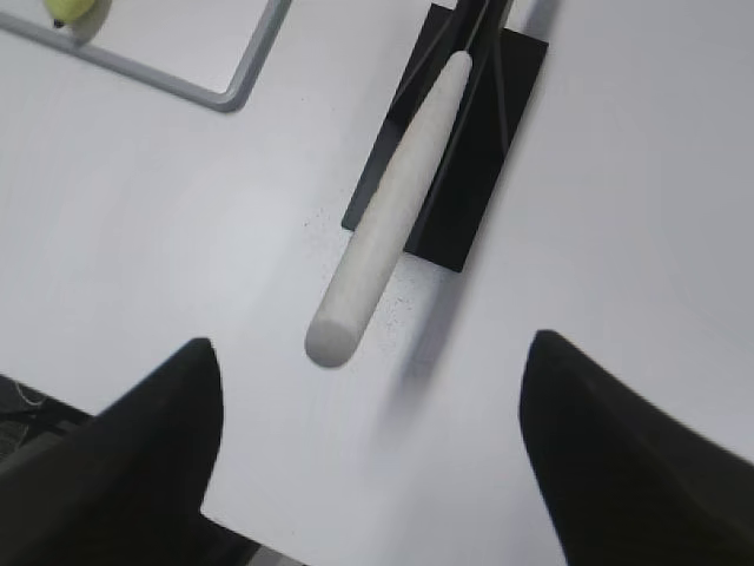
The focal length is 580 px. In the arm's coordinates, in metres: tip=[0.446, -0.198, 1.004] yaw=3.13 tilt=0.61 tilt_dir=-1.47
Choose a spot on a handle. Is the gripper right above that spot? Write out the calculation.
Handle: at (389, 223)
Spot straight below the gripper: (396, 370)
Offset right in the image ≈ 0.002 m
Offset up in the image ≈ 0.052 m
Image right, in the arm's axes = (cos(yaw), sin(yaw)) = (cos(3.13), sin(3.13)) = (-1.000, 0.012)
Image up, in the arm's axes = (-sin(yaw), cos(yaw)) = (-0.012, -1.000)
Move = offset right × image right + offset up × image up = 0.002 × (-1.000, 0.012) + 0.052 × (-0.012, -1.000) = (-0.003, -0.052) m
New position = tip + move = (0.446, -0.198) + (-0.003, -0.052) = (0.443, -0.250) m
Distance to move = √((-0.003)² + (-0.052)²) = 0.052 m
Lined up (within 0.02 m)? 0.052 ≥ 0.02, so no
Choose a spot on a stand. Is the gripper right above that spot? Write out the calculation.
Stand: at (490, 152)
Spot straight below the gripper: (396, 370)
Offset right in the image ≈ 0.060 m
Offset up in the image ≈ 0.128 m
Image right, in the arm's axes = (cos(yaw), sin(yaw)) = (cos(3.13), sin(3.13)) = (-1.000, 0.012)
Image up, in the arm's axes = (-sin(yaw), cos(yaw)) = (-0.012, -1.000)
Move = offset right × image right + offset up × image up = 0.060 × (-1.000, 0.012) + 0.128 × (-0.012, -1.000) = (-0.062, -0.127) m
New position = tip + move = (0.446, -0.198) + (-0.062, -0.127) = (0.384, -0.325) m
Distance to move = √((-0.062)² + (-0.127)²) = 0.141 m
Lined up (within 0.02 m)? 0.141 ≥ 0.02, so no
